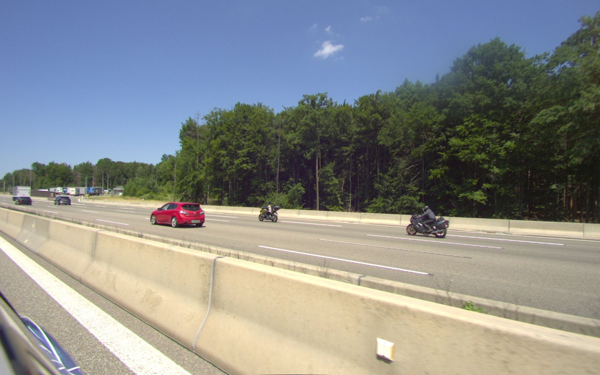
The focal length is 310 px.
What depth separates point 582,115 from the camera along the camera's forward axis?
3105 centimetres

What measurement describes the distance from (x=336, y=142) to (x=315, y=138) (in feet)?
64.2

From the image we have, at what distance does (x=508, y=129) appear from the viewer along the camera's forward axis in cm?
4186

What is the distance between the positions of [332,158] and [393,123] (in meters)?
28.4

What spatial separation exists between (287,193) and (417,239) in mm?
59305

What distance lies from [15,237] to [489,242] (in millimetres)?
18326

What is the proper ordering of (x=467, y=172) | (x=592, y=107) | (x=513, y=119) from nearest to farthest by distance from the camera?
(x=592, y=107), (x=513, y=119), (x=467, y=172)

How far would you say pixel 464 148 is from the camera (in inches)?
1603

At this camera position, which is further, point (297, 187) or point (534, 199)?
point (297, 187)

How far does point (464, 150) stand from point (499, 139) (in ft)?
16.4

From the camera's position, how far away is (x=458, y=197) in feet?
141

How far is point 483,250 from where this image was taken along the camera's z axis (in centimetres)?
1185

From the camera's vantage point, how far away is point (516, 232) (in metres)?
19.3

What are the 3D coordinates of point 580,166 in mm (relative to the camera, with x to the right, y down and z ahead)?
(41037, -2832, 44914)

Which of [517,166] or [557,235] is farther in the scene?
[517,166]

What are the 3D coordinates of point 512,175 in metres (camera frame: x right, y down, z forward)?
(28.85, -1.43, 41.50)

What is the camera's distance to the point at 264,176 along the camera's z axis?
7788 cm

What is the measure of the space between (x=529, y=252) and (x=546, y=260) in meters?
1.81

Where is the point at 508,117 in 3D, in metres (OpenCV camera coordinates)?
(28.92, -9.08, 42.21)

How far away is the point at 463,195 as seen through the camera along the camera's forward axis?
131 feet

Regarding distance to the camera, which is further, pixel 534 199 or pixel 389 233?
pixel 534 199

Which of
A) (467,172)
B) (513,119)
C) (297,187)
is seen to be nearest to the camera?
(513,119)

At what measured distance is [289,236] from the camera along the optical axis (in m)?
15.2
